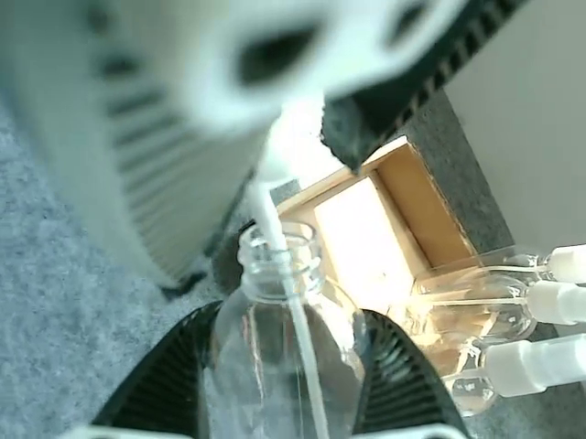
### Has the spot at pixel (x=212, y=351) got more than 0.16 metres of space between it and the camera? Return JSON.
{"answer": false}

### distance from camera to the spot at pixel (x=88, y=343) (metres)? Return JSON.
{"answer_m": 0.185}

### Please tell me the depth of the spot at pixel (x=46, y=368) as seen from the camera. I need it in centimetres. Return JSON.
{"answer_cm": 17.2}

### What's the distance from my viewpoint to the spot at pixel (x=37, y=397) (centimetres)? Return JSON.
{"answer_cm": 16.8}

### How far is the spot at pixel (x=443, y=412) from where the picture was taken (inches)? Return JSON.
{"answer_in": 3.1}

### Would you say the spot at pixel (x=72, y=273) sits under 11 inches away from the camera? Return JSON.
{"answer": true}

